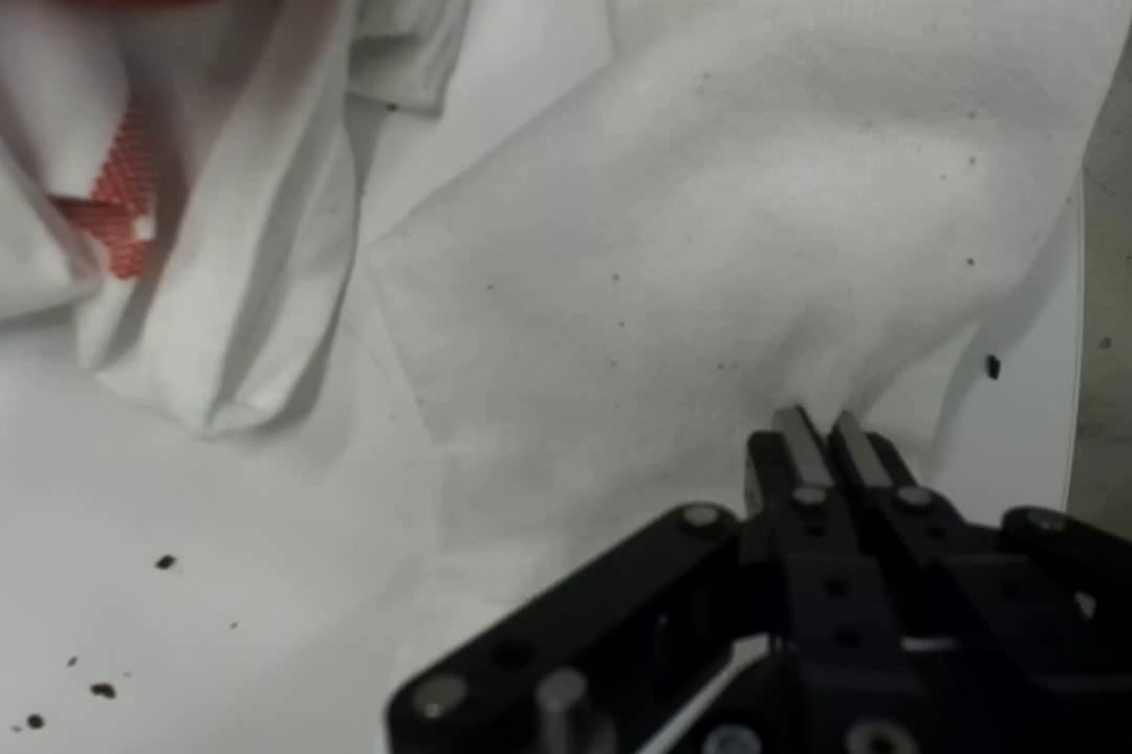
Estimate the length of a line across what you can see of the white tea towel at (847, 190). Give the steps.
Actual span: about 16.3 cm
Opposite edges: (400, 347), (1099, 103)
Span in pixels = sqrt((1099 - 400)^2 + (347 - 103)^2) = 740 px
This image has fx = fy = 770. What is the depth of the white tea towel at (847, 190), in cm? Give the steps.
Depth = focal length * actual span / span in pixels = 770 * 16.3 / 740 = 17.0 cm
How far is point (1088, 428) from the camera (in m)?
1.070
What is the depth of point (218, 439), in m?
0.176
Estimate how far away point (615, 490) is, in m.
0.184
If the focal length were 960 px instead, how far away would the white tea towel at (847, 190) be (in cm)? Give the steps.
Depth = focal length * actual span / span in pixels = 960 * 16.3 / 740 = 21.1 cm
